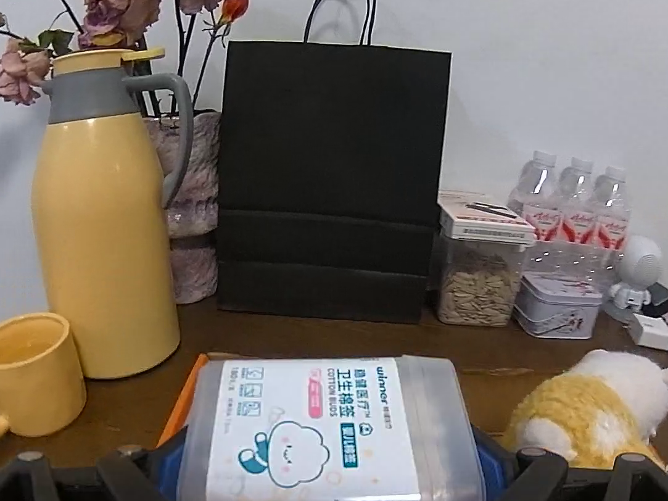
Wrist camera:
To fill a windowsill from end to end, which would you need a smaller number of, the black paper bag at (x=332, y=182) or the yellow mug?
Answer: the black paper bag
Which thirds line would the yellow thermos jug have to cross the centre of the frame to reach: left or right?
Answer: right
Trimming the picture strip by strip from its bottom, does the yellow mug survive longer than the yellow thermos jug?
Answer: no
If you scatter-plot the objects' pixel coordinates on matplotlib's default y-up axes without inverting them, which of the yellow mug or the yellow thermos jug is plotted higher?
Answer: the yellow mug
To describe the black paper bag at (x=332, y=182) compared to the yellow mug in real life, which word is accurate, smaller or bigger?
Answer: bigger
